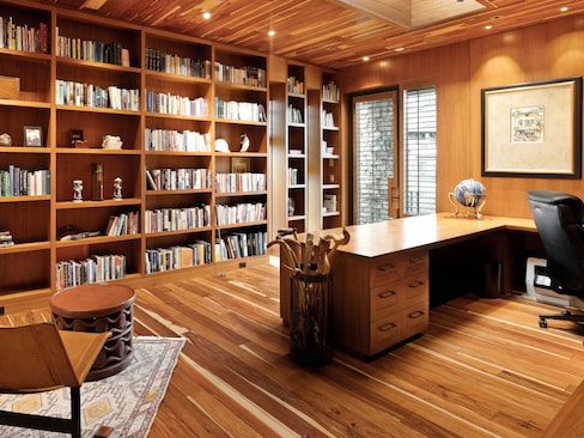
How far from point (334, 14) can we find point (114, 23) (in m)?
2.18

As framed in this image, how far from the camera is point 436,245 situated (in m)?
3.19

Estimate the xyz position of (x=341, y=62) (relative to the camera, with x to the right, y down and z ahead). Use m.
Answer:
(0.69, -2.18, 6.17)

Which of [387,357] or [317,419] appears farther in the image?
[387,357]

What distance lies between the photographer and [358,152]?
21.1 ft

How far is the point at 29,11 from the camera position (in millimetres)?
4071

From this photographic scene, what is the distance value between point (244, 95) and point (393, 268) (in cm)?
368

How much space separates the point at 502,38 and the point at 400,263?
323cm

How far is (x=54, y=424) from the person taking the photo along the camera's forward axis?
178cm

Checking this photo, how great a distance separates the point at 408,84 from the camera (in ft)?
18.6

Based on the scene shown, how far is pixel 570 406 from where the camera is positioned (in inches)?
28.6

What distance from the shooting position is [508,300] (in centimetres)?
422

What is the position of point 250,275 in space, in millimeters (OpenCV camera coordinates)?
(-491, 674, 5206)

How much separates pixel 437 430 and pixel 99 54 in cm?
435

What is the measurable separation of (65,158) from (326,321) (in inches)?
127

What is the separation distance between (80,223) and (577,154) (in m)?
5.01

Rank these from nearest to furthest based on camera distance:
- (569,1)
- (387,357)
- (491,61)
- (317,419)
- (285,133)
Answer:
(317,419), (387,357), (569,1), (491,61), (285,133)

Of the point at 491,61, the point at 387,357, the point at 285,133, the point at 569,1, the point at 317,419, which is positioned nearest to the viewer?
the point at 317,419

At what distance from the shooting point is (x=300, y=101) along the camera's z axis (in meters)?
6.18

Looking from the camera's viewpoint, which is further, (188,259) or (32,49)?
(188,259)

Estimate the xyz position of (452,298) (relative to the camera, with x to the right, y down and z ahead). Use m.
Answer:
(1.56, 0.77, 4.27)

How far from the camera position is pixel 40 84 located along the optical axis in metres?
4.14
